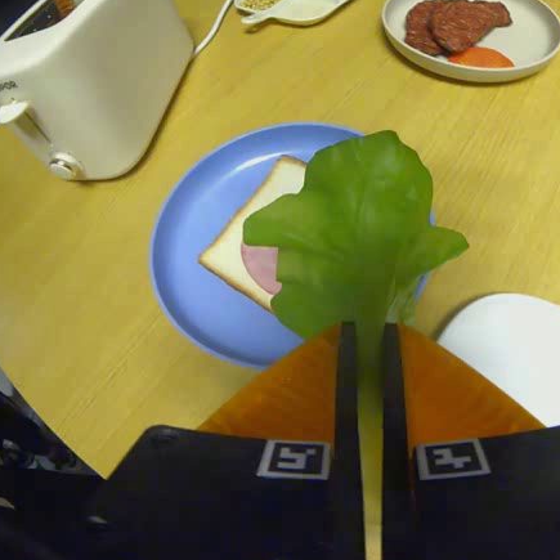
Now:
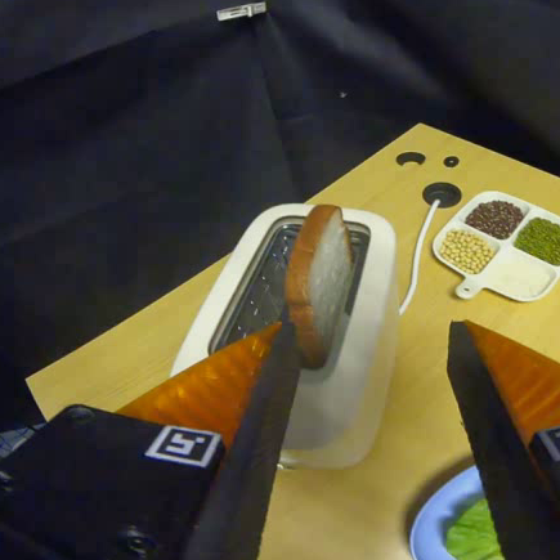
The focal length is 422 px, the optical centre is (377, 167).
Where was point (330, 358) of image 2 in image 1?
[75, 14]
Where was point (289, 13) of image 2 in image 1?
out of view
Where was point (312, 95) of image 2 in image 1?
out of view
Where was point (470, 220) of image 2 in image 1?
out of view
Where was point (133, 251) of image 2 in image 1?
hidden
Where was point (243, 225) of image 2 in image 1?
hidden
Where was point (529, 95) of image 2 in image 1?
out of view
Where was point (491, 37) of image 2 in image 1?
out of view
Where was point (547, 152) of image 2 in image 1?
out of view
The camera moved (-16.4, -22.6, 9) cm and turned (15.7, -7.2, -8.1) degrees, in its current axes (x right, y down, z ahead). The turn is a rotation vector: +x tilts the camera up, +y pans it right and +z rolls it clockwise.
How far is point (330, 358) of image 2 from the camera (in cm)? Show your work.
Same point in image 1: (75, 14)
Lens distortion: too large to triangulate
Depth by eye ~ 22.9 cm
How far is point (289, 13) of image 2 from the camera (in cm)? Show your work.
Same point in image 1: out of view, so can't triangulate
Depth by eye ~ 82.3 cm
